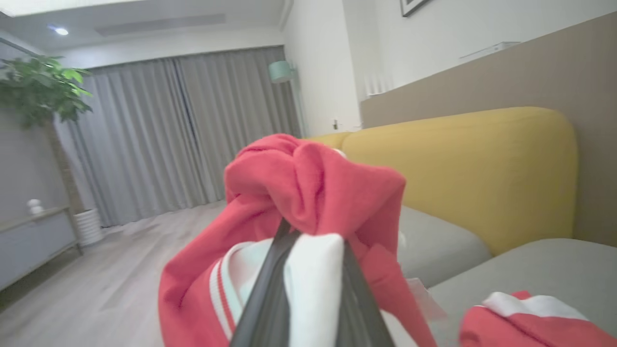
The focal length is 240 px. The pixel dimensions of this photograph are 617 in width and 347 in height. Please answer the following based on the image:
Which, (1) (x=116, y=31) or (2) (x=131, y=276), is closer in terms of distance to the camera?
(2) (x=131, y=276)

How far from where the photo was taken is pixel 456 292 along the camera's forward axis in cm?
44.1

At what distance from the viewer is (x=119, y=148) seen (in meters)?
3.053

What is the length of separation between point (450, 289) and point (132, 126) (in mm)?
3827

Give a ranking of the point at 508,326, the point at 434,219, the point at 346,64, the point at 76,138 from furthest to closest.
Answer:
the point at 76,138 > the point at 346,64 > the point at 434,219 > the point at 508,326

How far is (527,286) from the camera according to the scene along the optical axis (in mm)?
406

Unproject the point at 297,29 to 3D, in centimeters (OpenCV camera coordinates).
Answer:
(-13.0, -185.2, 277.7)

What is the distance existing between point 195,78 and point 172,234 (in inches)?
85.88

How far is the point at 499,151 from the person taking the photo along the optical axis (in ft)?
2.102

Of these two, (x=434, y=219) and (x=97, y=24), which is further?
(x=97, y=24)

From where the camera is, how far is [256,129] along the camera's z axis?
353.8cm

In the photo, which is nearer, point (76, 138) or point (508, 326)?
point (508, 326)

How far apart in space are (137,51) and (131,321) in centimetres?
326.6

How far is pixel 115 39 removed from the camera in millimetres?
2806

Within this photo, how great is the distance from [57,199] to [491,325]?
3600 millimetres

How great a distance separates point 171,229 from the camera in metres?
2.489

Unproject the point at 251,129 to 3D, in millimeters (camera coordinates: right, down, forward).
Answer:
(-847, -819, 3521)

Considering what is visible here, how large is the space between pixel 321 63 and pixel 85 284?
2662 millimetres

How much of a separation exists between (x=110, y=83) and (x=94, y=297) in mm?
2804

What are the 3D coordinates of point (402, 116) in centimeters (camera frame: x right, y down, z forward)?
(57.3, -41.3, 143.7)

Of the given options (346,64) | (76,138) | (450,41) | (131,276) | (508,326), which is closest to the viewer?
(508,326)

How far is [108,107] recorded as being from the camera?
2953 mm

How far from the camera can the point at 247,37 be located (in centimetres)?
327.9
